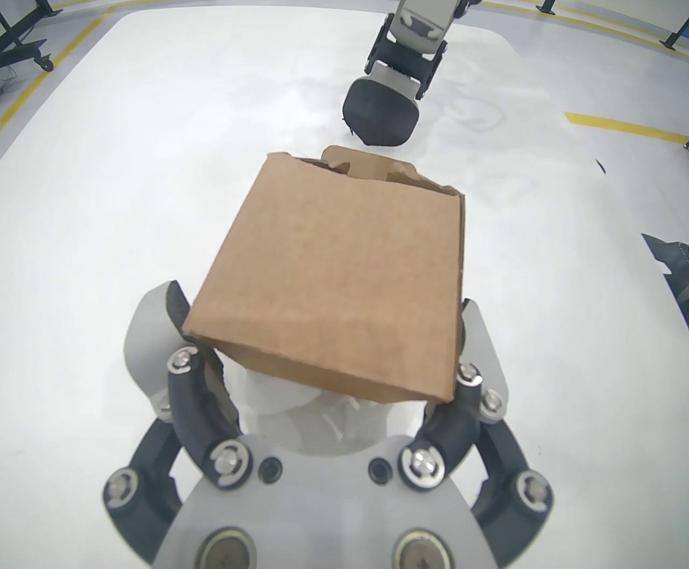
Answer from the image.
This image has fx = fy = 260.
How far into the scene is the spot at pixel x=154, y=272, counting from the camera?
6.5 in

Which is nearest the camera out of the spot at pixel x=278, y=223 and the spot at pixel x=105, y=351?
the spot at pixel x=278, y=223

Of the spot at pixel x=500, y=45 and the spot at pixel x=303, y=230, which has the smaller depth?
the spot at pixel x=303, y=230

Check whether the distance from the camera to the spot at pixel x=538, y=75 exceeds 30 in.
yes

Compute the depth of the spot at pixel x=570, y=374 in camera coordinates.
6.0 in

